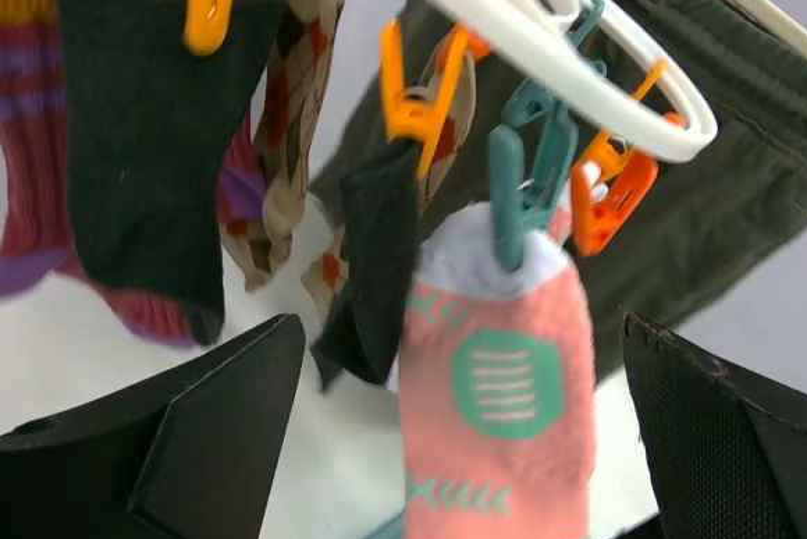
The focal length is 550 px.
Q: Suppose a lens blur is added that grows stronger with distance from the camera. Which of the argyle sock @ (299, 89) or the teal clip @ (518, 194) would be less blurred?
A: the teal clip
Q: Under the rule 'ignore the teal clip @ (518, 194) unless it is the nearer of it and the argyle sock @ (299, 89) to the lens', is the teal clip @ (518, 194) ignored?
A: no
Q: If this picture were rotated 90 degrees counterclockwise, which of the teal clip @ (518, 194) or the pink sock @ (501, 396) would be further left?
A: the teal clip
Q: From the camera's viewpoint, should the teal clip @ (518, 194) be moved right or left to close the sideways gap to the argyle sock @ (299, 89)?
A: left
